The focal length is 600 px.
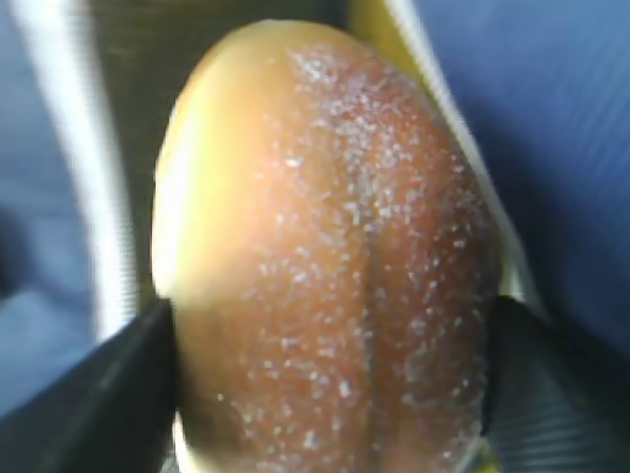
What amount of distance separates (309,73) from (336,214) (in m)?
0.028

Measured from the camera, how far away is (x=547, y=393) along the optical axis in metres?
0.094

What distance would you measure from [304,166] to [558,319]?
55 millimetres

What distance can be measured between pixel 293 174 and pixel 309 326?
25 mm

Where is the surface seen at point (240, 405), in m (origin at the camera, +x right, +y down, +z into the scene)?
(-0.012, 0.028, 0.102)

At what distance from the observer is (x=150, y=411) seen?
0.108m

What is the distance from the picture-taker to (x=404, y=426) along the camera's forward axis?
0.108 m

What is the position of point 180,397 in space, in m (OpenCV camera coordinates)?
(-0.024, 0.029, 0.112)

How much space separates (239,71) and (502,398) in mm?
77

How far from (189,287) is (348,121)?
1.56 inches

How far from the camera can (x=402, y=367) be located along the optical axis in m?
0.105

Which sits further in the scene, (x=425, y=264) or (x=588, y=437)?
(x=425, y=264)

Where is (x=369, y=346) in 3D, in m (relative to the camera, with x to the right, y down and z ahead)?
(0.009, 0.018, 0.101)

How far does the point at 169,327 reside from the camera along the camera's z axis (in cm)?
11.7

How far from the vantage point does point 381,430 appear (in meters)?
0.105

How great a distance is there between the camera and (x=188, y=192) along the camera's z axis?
104 mm

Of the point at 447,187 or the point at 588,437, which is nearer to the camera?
the point at 588,437

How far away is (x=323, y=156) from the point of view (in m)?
0.103

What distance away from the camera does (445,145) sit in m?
0.113

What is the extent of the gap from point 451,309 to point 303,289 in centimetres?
2.9
